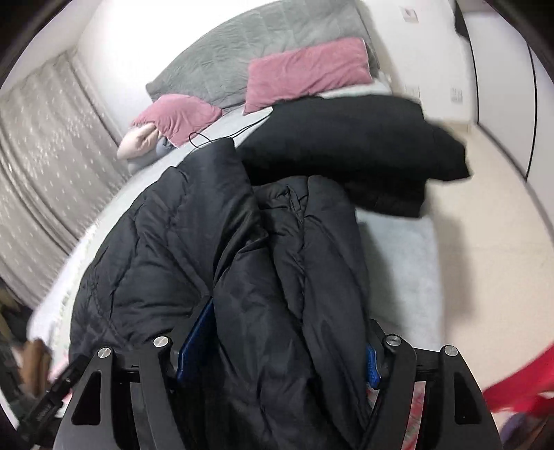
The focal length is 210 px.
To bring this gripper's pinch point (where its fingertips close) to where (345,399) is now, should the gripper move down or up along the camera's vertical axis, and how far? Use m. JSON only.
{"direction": "down", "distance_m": 0.026}

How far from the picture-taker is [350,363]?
2.86 inches

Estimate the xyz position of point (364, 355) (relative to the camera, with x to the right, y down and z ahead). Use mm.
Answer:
(34, 44, 72)

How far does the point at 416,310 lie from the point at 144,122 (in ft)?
5.036

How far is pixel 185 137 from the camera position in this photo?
107.7cm

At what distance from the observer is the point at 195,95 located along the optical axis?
3.742 feet

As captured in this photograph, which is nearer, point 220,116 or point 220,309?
point 220,309

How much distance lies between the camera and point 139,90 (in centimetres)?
118.4

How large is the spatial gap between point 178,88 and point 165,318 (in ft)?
5.527

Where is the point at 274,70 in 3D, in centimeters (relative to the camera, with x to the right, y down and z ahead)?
(-1.7, -82.7, 77.8)

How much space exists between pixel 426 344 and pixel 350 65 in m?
1.035

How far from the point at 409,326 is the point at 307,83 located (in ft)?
3.222

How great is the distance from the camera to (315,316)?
8.9cm

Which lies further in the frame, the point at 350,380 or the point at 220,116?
the point at 220,116

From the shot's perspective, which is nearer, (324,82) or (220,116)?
(324,82)

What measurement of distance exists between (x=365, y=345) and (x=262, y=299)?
4.9cm

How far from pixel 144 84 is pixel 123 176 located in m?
0.961

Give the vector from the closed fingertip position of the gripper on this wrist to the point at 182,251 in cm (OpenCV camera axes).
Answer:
(-6.5, -3.1, 0.6)

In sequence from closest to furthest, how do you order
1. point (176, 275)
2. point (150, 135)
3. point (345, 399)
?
point (345, 399) < point (176, 275) < point (150, 135)

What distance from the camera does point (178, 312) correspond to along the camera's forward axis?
11.2cm

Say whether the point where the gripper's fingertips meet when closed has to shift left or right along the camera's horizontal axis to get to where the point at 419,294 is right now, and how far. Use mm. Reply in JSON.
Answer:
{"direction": "right", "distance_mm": 110}

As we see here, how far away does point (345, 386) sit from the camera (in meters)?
0.069

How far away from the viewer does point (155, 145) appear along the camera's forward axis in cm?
106.5

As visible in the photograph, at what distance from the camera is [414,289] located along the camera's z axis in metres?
0.143

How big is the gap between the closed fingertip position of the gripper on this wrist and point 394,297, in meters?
0.092

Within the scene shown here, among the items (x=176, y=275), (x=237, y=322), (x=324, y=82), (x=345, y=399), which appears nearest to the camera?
(x=345, y=399)

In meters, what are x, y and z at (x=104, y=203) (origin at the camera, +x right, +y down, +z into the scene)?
(-1.676, -0.389, 1.539)
